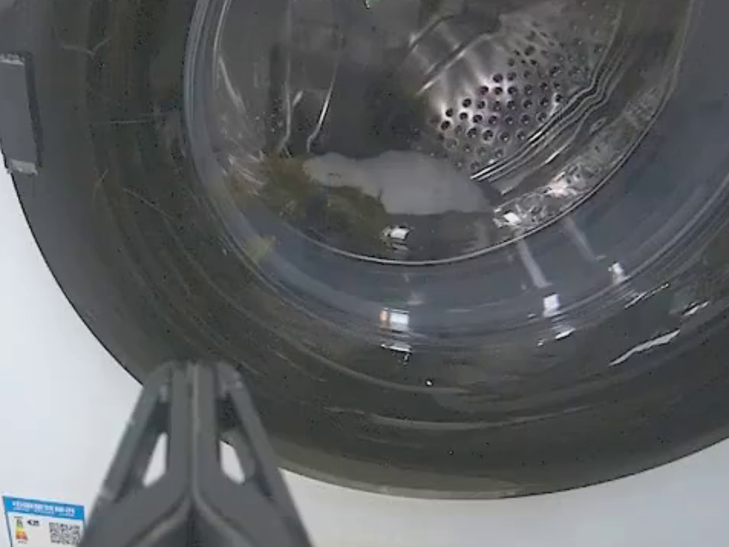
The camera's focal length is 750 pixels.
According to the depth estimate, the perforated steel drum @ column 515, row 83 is 462 millimeters from the camera.
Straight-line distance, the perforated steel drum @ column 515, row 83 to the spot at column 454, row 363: 167 millimeters.
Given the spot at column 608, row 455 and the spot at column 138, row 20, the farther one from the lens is the spot at column 608, row 455.
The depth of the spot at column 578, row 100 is 466 millimeters.
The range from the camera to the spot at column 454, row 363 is 484 millimeters.
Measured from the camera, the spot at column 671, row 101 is 461 millimeters away.
